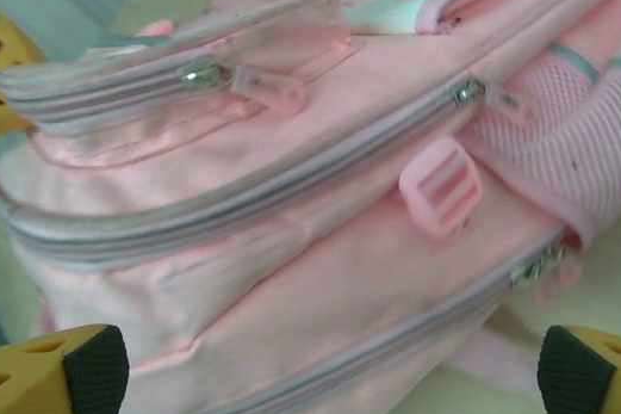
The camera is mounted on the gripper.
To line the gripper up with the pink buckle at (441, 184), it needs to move 0.039m right.
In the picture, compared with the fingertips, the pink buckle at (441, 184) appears higher.
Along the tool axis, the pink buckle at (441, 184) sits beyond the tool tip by 0.088m.
